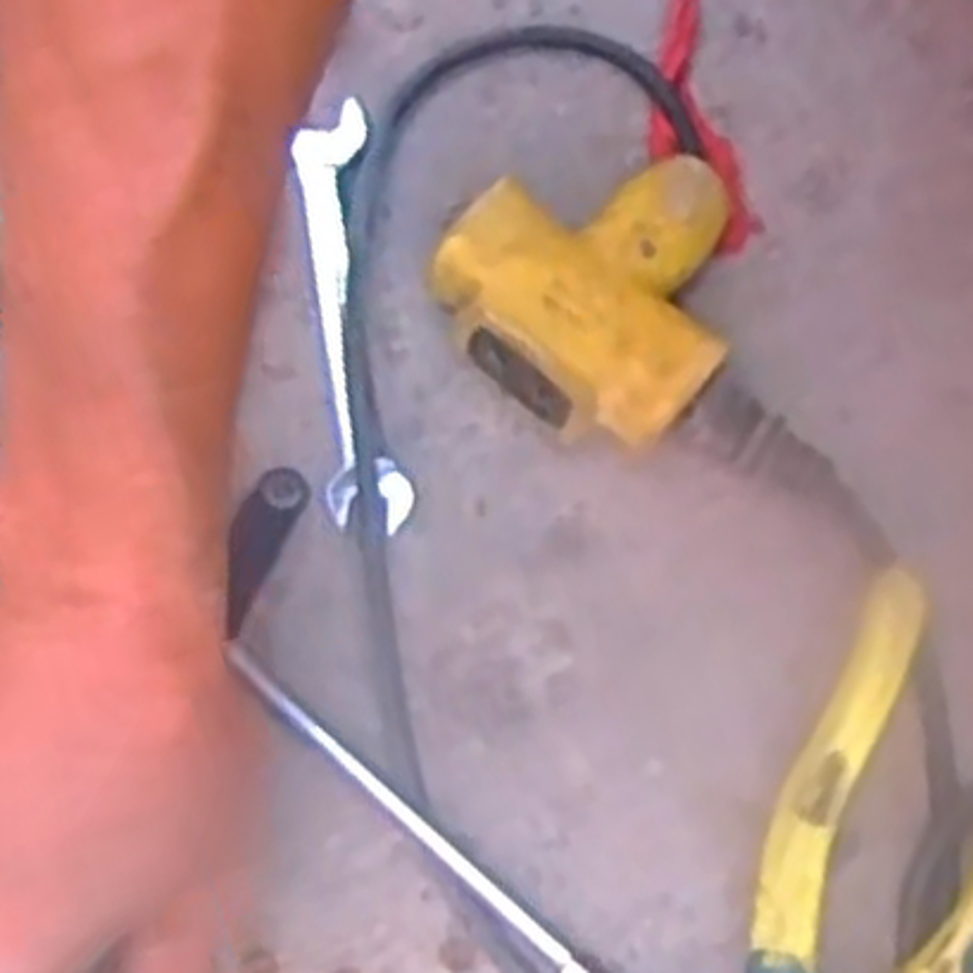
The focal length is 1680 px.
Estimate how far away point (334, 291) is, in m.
0.503
